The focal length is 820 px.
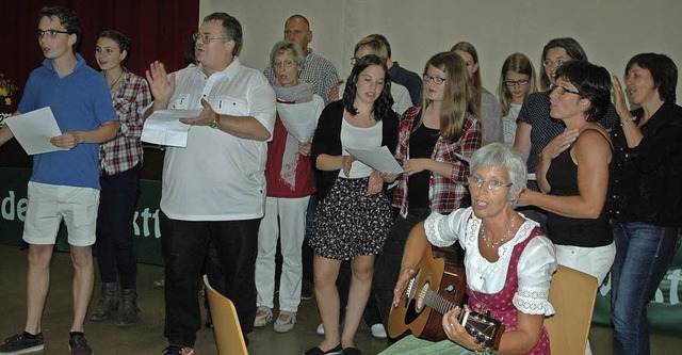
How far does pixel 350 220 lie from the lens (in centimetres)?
413

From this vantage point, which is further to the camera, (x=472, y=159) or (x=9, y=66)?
(x=9, y=66)

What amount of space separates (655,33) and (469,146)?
2.96 metres

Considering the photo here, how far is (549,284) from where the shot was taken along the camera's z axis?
2.52 meters

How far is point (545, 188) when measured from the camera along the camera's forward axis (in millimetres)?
3418

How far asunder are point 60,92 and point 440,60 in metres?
1.89

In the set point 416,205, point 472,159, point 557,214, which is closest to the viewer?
point 472,159

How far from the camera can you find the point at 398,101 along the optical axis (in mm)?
4902

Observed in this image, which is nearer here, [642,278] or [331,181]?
[642,278]

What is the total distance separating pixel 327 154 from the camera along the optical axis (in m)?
4.19

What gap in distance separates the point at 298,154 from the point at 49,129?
4.89ft

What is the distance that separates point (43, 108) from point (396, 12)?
12.8ft

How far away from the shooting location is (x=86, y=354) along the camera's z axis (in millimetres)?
4184

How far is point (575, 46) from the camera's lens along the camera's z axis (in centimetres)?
407

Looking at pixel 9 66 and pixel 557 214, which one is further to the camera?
pixel 9 66

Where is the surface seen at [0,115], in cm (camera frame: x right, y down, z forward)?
(-306, -56, 734)

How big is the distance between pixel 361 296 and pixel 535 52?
10.5 feet

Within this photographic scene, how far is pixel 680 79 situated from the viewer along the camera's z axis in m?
6.12

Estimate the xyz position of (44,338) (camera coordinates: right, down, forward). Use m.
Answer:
(-1.63, 0.88, 4.49)

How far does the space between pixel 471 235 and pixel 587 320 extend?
1.57ft

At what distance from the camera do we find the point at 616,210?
356cm

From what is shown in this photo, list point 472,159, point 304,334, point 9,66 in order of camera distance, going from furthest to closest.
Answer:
point 9,66 → point 304,334 → point 472,159

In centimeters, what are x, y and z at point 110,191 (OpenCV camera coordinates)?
(-133, 8, 471)
